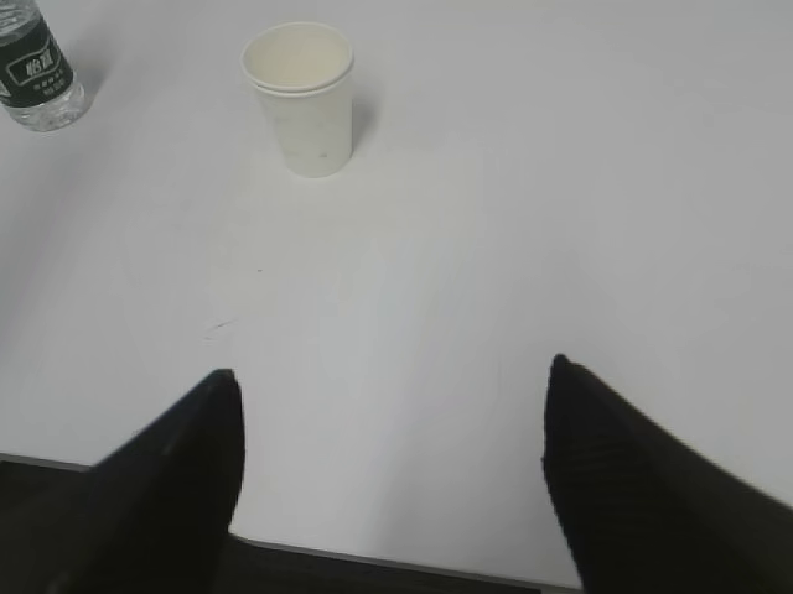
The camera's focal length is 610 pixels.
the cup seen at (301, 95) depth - 38 centimetres
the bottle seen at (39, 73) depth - 46 centimetres
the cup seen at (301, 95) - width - 6 centimetres
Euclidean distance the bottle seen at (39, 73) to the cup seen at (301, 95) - 23 centimetres
